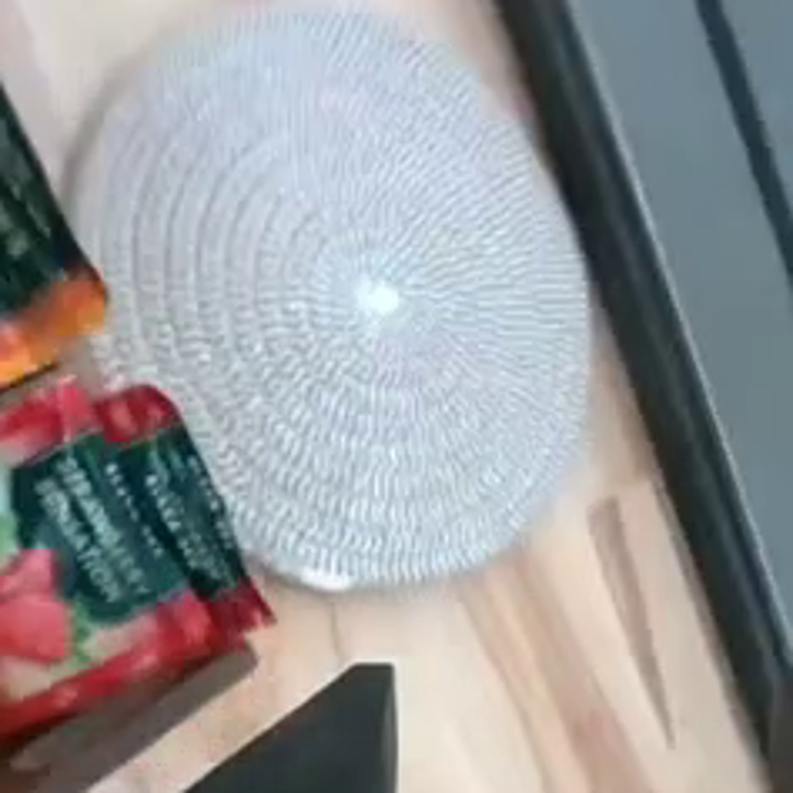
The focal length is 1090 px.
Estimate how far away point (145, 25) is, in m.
0.33
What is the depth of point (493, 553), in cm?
38.2
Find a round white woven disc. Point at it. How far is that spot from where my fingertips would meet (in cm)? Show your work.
Where the fingertips would meet: pixel (585, 702), depth ≈ 10.9 cm
Round white woven disc: pixel (326, 235), depth ≈ 35.0 cm
Forward = object depth - fingertip depth = 35.0 - 10.9 = 24.1 cm
Right of the fingertips ≈ -6.0 cm
Down from the fingertips ≈ -10.9 cm
Distance = √(forward² + right² + down²) = √(24.1² + (-6.0)² + (-10.9)²) = 27.1 cm
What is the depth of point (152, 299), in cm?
31.2
